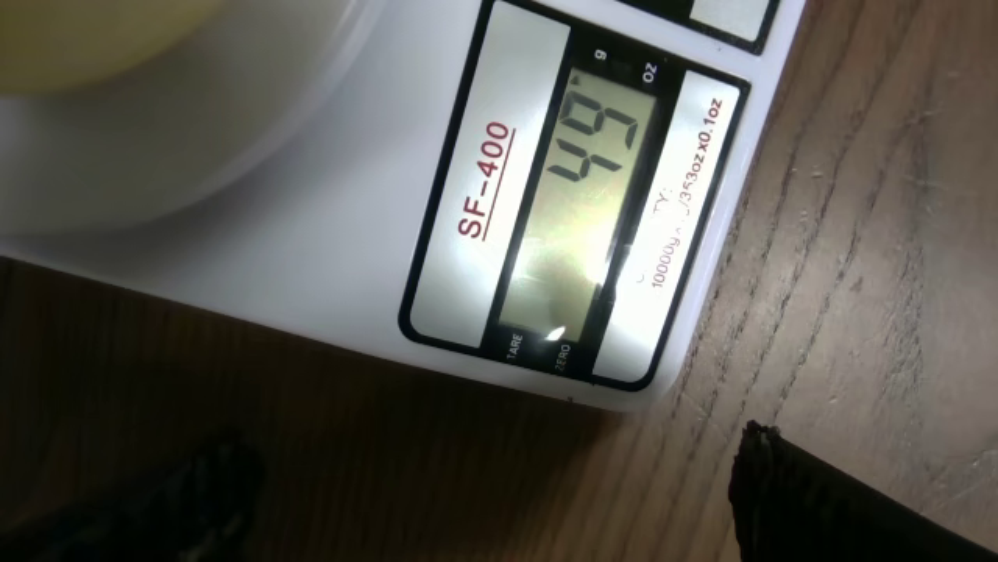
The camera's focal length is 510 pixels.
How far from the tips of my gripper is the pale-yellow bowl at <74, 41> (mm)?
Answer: 95 millimeters
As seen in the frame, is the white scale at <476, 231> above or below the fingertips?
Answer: Above
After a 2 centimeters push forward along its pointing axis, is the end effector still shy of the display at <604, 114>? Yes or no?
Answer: Yes
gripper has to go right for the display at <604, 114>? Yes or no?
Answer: Yes
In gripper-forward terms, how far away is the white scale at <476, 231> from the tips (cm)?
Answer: 2.3 centimeters
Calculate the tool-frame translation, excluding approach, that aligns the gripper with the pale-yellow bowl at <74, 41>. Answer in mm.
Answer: Left 62 millimeters, up 72 millimeters
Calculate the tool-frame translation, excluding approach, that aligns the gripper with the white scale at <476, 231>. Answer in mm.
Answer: Left 4 millimeters, up 37 millimeters
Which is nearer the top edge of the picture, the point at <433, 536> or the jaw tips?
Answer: The jaw tips
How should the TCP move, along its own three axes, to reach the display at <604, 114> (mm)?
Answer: Right 21 millimeters, up 58 millimeters, forward 33 millimeters
